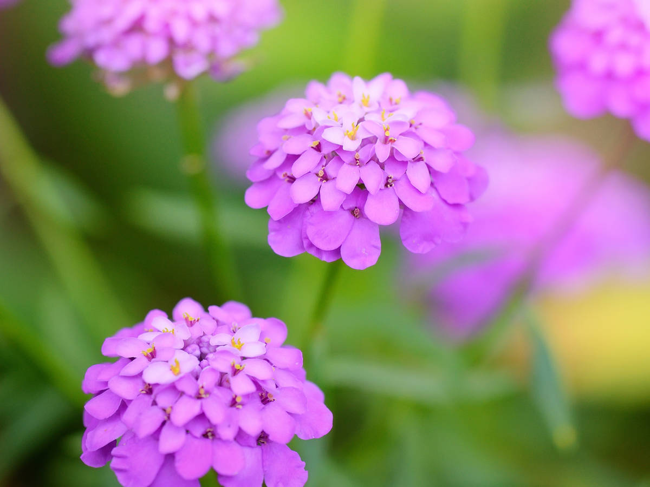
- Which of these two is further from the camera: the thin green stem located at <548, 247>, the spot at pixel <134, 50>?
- the thin green stem located at <548, 247>
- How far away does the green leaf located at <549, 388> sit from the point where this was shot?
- 21.0 centimeters
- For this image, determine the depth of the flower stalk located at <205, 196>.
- 22.7 centimeters
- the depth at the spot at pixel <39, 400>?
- 23.8 centimeters
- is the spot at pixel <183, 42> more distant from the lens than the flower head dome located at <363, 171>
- yes
